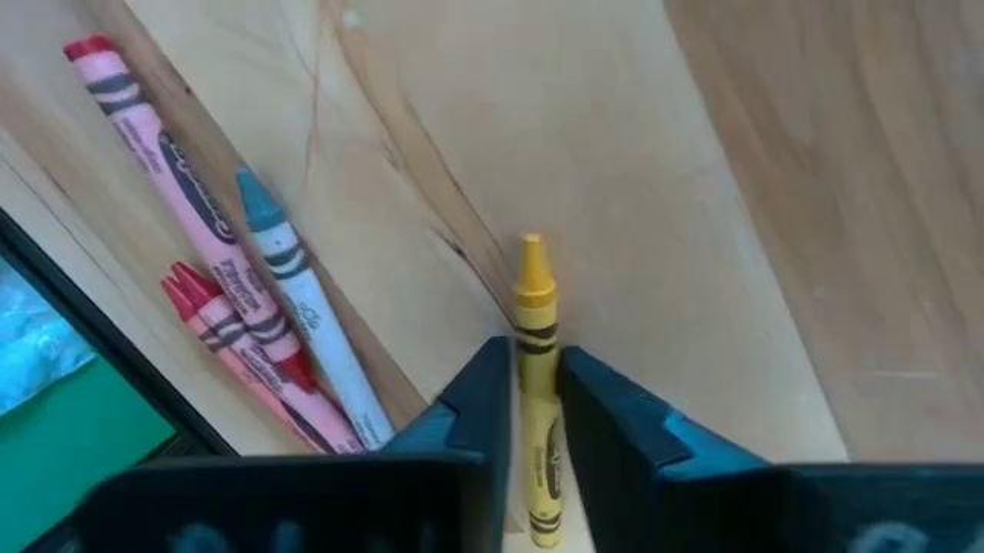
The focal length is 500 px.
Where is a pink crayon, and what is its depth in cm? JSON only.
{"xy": [108, 77], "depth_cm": 9.1}
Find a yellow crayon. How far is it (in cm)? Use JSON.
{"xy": [538, 289], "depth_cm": 9.0}
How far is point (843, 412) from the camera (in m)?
0.087
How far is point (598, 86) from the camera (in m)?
0.070
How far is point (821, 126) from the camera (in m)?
0.065
